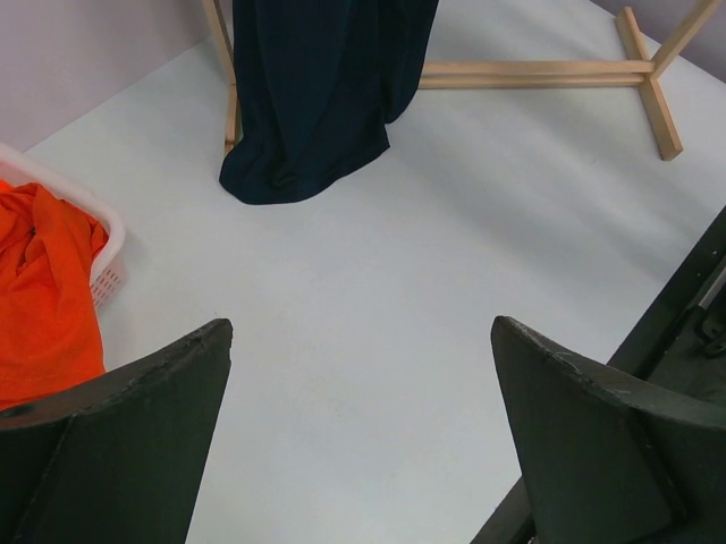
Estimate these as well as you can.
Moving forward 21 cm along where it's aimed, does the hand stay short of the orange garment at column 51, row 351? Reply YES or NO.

NO.

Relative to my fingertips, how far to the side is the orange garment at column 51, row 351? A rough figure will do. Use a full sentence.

The left/right displacement of the orange garment at column 51, row 351 relative to the tool tip is 24 cm to the left.

